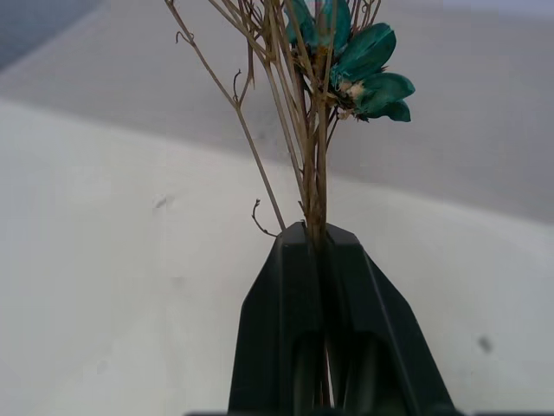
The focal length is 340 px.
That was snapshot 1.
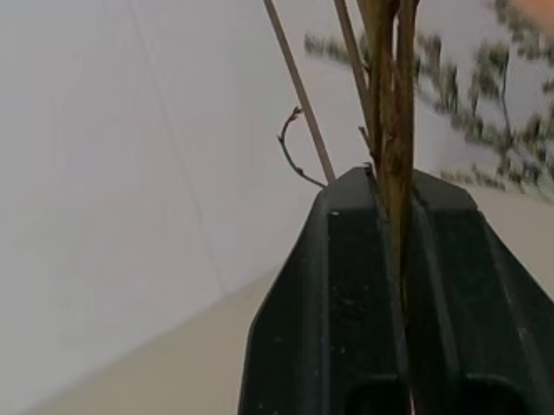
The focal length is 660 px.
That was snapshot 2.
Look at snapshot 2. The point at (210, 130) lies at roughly 68.6 centimetres from the camera.
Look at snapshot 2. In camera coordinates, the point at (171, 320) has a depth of 67.1 centimetres.
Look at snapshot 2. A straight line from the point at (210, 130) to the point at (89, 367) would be 25.3 centimetres long.
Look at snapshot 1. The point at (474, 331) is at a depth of 21.7 centimetres.
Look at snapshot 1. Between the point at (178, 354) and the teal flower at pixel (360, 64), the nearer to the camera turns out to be the teal flower at pixel (360, 64).
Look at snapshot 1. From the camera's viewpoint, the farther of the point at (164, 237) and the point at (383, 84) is the point at (164, 237).
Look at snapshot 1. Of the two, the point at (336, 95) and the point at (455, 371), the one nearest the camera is the point at (336, 95).
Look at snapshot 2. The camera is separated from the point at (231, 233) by 70.5 centimetres.
